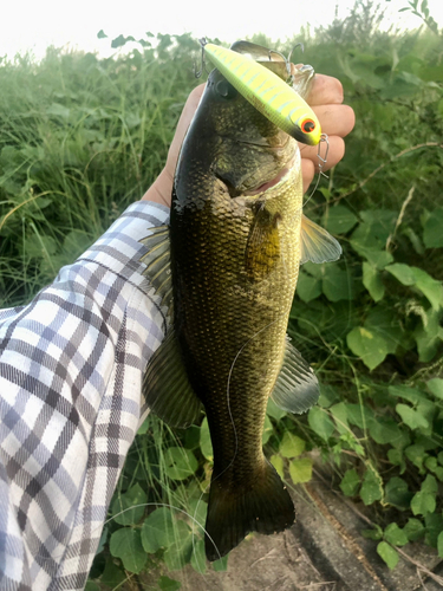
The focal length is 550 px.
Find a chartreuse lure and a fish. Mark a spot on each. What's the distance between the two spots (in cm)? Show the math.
Chartreuse lure: at (267, 93), depth ≈ 28.9 cm
Fish: at (234, 300), depth ≈ 36.9 cm
Gap across the image ≈ 11.1 cm
Depth gap = 36.9 - 28.9 = 8.0 cm
Straight-line distance = √(gap across the image² + depth gap²) = √(11.1² + 8.0²) = 13.7 cm
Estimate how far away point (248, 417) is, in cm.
40.5
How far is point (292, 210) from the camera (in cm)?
36.9
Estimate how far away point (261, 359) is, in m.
0.393
